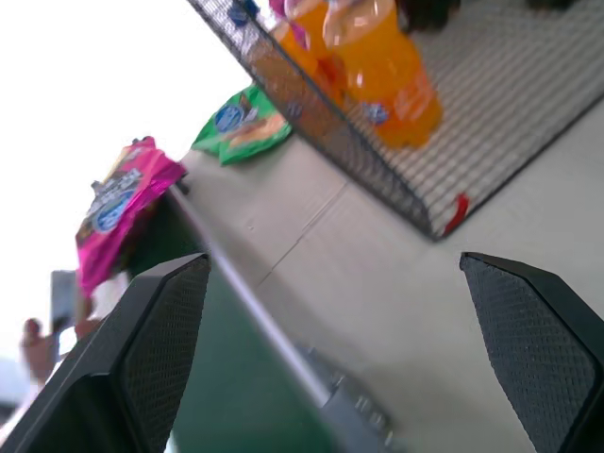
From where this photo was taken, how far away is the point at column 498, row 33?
0.357 metres
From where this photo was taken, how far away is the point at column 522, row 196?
0.253 metres
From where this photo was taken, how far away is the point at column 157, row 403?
0.068 metres
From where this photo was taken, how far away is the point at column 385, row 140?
0.337 metres
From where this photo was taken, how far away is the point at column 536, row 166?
0.259 metres
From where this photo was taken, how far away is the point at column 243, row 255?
0.409 metres
